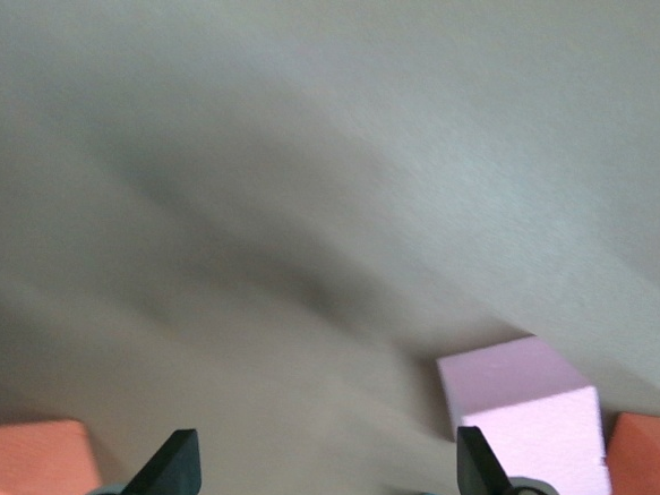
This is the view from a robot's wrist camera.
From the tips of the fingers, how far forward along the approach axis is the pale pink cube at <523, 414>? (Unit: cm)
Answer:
3.1 centimetres
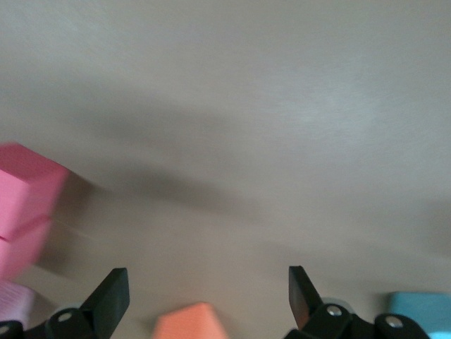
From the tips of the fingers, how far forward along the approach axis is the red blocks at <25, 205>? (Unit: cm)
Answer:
8.8 centimetres
